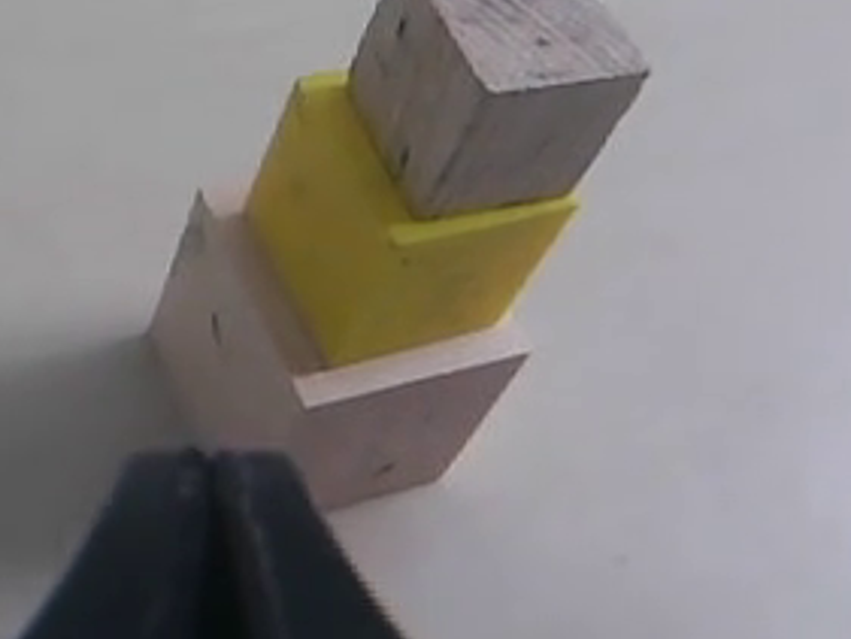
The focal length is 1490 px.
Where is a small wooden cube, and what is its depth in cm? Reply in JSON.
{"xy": [498, 74], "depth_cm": 35.3}
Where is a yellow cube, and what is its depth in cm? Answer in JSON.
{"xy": [383, 280], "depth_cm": 39.6}
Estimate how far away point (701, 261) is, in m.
0.600
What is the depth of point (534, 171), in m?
0.385
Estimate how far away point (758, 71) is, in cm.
68.9
